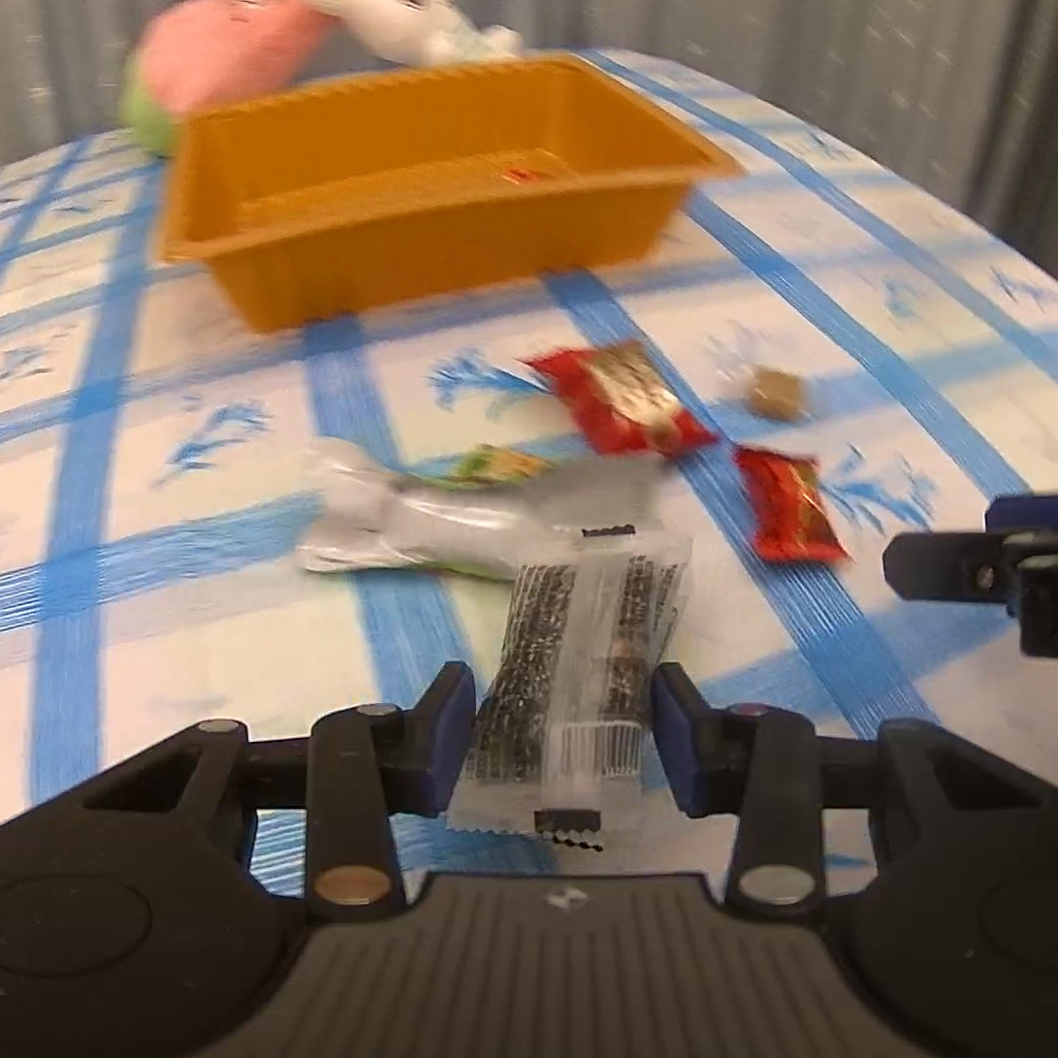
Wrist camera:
Of the gold panel and the crinkled silver foil wrapper at 431,524, which is a longer way from the camera?
gold panel
What is the real-world size of the gold panel at its longest? I need it in centimetres. Number only.
4.2
how far apart the orange ribbed plastic tray at 431,208 and the blue-checked white tablecloth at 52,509
I need it in centimetres. Number only.
19.3
Using depth, how far is the smaller red candy wrapper at 789,504 from the crinkled silver foil wrapper at 431,524? I need it in centimetres. Number only.
11.2
